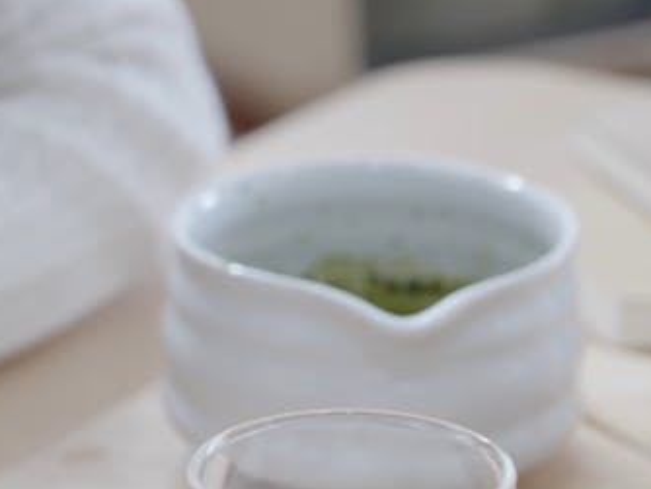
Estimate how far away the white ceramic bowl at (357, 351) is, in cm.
128.1
